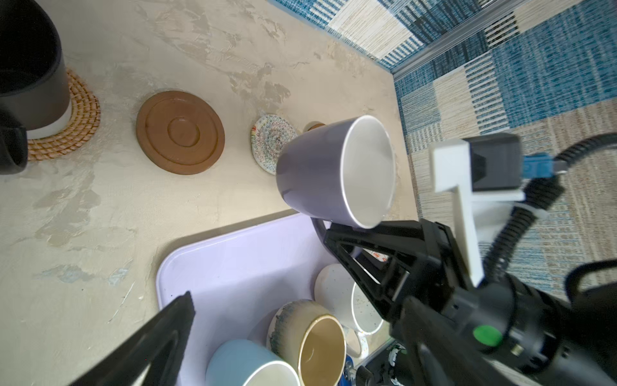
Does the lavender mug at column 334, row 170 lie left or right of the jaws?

right

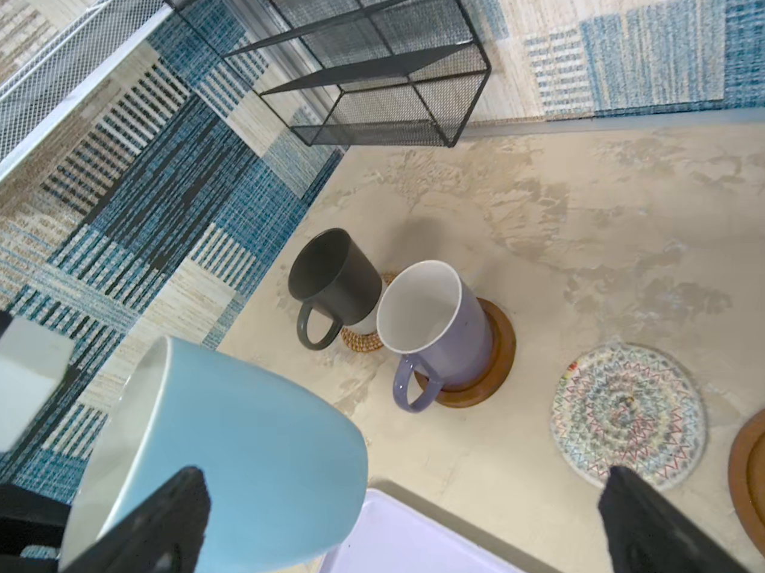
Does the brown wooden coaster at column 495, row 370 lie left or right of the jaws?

right

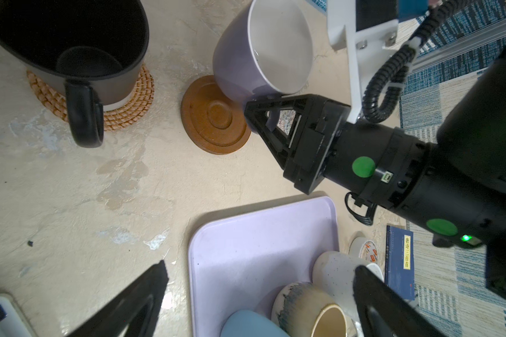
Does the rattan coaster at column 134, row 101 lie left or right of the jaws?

left

